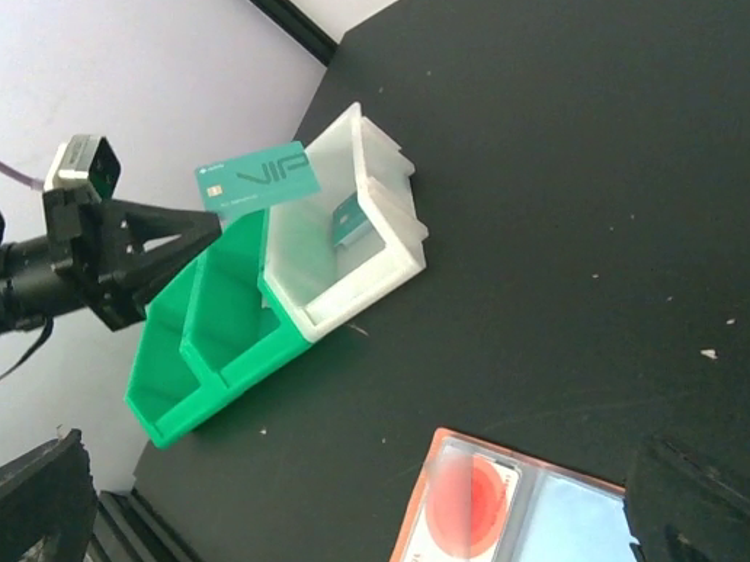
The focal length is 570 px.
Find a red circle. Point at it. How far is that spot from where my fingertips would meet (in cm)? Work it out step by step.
Where the fingertips would meet: pixel (359, 468), depth: about 9.6 cm
Red circle: pixel (467, 493), depth: about 31.6 cm
Ahead = object depth - fingertip depth = 31.6 - 9.6 = 22.0 cm
Right of the fingertips: about 6.7 cm
Down from the fingertips: about 9.1 cm
Straight-line distance = sqrt(ahead^2 + right^2 + down^2) = sqrt(22.0^2 + 6.7^2 + 9.1^2) = 24.7 cm
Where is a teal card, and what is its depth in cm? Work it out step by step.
Position in the image: (243, 185)
Edges: (203, 197), (310, 164)
Apparent span = sqrt((310 - 203)^2 + (197 - 164)^2) = 112 px
True span: about 8.5 cm
Depth = focal length * true span / apparent span = 570 * 8.5 / 112 = 43.3 cm
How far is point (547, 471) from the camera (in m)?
0.29
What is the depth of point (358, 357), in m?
0.46
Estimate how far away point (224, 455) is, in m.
0.55
